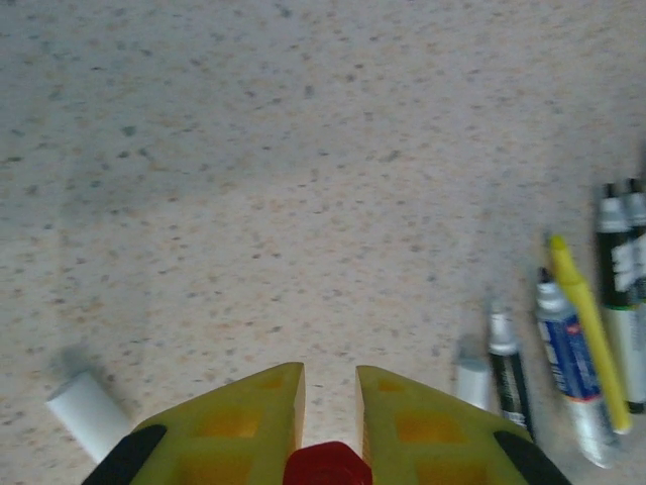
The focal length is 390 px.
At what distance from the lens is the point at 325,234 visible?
0.170 meters

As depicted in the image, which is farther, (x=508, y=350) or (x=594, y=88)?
(x=594, y=88)

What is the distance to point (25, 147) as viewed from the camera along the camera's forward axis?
0.134 meters

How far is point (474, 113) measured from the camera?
0.626 feet

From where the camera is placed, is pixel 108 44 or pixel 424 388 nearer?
pixel 424 388

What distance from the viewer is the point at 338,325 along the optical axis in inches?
6.90

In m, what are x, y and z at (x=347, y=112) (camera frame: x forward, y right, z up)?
(0.170, 0.011, 0.056)

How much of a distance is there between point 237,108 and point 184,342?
0.095 meters

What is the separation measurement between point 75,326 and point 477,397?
0.574 ft

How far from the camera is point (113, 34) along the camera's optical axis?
140mm

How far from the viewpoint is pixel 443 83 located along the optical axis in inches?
7.26

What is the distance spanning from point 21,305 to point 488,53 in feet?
0.741

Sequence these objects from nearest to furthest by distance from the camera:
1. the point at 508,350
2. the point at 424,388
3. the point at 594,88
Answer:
1. the point at 424,388
2. the point at 508,350
3. the point at 594,88

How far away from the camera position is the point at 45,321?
5.48 inches

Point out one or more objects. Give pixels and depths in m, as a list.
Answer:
- red pen cap (326, 464): 0.071 m
- white pen cap (89, 414): 0.145 m

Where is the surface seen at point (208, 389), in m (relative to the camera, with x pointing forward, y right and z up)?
(0.159, -0.047, -0.060)

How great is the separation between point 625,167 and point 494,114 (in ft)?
0.321

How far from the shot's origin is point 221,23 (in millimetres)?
152
